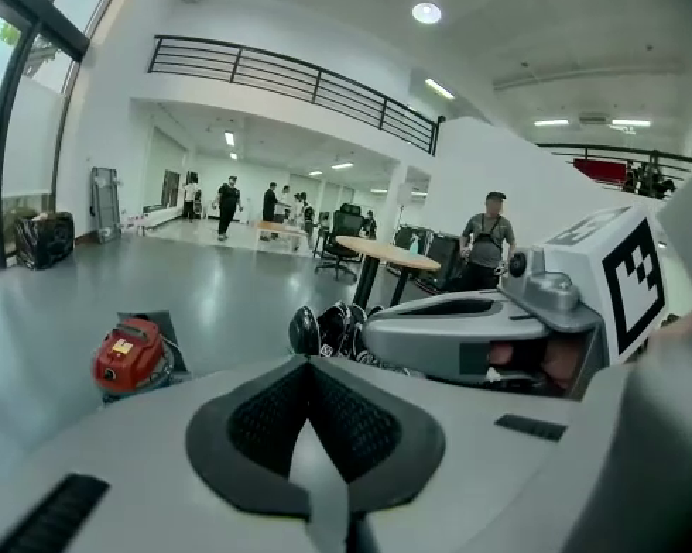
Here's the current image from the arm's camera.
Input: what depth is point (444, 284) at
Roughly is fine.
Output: That's 3.6 m.
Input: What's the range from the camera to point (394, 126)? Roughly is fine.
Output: 4.0 m from the camera.
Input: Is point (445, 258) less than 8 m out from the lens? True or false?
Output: True
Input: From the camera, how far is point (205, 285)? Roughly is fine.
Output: Roughly 2.0 m from the viewpoint.
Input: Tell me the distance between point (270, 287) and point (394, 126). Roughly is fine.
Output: Just about 4.3 m.
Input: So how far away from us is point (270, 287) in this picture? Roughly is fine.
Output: Its depth is about 2.4 m.
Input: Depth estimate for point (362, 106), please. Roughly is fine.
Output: It's roughly 3.6 m from the lens.
